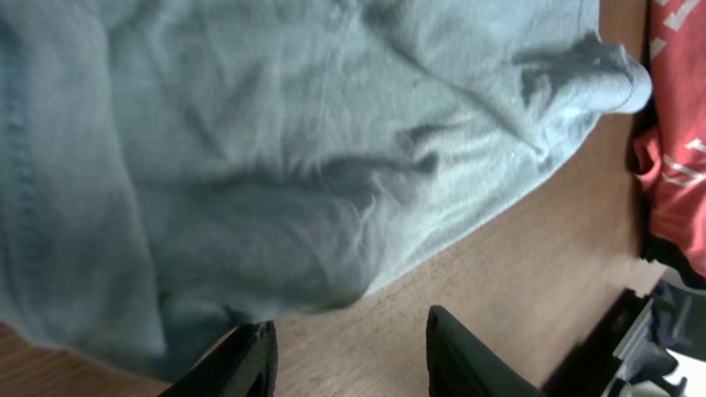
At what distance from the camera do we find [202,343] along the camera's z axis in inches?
3.63

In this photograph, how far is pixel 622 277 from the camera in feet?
1.107

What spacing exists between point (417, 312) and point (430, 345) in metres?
0.062

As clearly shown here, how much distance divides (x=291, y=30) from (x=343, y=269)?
7.0cm

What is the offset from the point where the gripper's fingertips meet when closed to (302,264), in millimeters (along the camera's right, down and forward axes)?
(-14, -15, 8)

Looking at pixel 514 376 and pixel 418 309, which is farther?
pixel 418 309

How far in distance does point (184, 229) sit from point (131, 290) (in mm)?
17

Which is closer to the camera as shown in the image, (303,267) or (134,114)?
(134,114)

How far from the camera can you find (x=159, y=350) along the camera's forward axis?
0.085 metres

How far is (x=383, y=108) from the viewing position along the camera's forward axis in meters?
0.118

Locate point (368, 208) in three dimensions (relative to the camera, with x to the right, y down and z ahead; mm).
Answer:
(5, 3, 116)

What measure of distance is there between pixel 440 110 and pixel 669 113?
23.3cm

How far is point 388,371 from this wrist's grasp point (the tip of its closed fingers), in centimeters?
6.6

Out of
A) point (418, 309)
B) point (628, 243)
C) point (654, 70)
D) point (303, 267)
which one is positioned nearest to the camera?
point (303, 267)

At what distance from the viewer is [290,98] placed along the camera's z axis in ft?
0.321

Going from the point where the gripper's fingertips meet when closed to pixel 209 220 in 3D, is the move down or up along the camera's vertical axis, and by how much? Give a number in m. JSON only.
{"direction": "up", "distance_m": 0.029}

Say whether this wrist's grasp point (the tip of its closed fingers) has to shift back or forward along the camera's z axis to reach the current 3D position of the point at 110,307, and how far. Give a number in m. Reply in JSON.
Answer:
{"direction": "back", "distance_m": 0.019}

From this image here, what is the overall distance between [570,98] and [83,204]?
0.614ft

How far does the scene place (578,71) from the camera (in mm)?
167

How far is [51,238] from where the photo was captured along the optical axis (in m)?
0.069

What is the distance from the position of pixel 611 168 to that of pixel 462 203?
18.0 cm

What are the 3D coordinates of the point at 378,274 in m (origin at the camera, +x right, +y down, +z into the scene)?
(0.009, 0.026, 0.125)

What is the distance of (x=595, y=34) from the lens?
0.190m

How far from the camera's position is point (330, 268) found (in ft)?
0.359

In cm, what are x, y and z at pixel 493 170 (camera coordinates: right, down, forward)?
(6.3, -1.3, 16.2)

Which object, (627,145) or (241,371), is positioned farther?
(627,145)

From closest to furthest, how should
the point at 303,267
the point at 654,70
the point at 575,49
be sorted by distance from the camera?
1. the point at 303,267
2. the point at 575,49
3. the point at 654,70
